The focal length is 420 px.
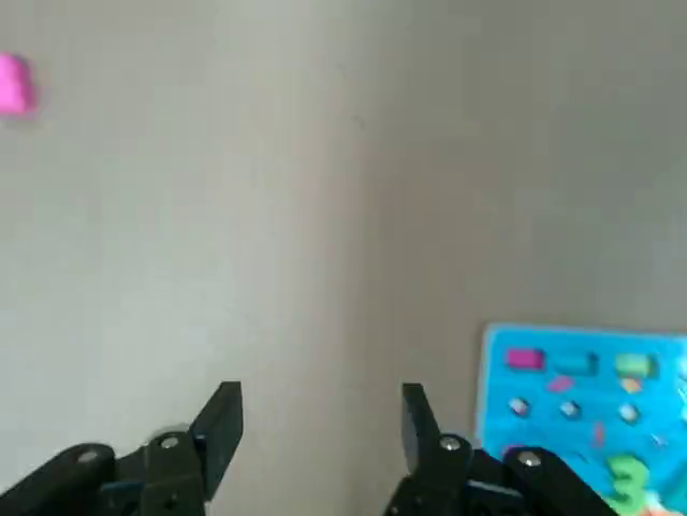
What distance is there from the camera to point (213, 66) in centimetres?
26.5

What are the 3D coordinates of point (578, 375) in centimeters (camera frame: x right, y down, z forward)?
(14.8, 7.1, 26.2)

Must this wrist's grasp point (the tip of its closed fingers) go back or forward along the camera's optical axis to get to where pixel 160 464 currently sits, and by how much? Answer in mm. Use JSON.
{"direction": "back", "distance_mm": 62}

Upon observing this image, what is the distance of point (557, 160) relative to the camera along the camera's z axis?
0.256 meters

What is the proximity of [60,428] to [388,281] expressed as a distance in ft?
0.845

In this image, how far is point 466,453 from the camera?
99 millimetres

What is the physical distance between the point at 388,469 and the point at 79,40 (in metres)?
0.351

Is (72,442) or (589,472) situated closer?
(589,472)

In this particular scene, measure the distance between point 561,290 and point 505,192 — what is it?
7.2cm

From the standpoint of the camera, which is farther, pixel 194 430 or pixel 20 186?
pixel 20 186

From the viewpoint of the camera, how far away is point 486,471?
100 millimetres

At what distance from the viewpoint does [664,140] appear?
9.86 inches

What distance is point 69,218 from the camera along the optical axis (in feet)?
0.925

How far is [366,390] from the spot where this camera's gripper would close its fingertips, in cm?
12.9

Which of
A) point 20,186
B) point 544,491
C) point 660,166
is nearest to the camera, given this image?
point 544,491

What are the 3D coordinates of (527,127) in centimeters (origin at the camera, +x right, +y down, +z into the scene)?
(11.2, -8.4, 25.5)

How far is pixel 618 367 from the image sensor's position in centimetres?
26.0

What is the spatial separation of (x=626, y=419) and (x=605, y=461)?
0.100 ft

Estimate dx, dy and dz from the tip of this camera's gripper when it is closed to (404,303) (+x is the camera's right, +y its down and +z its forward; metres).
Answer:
(0.046, -0.025, 0.115)

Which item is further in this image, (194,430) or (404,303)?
(404,303)

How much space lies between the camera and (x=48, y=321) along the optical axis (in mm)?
290

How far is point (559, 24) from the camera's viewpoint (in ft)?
0.812

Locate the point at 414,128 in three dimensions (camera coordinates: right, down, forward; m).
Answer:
(0.043, -0.085, 0.260)

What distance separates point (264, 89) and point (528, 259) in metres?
0.200

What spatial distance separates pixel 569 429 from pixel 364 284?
16.2 centimetres

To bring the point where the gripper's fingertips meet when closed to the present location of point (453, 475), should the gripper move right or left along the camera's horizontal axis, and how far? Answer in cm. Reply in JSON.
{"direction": "right", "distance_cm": 3.2}

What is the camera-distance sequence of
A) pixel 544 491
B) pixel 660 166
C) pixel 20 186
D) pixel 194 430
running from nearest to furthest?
pixel 544 491
pixel 194 430
pixel 660 166
pixel 20 186
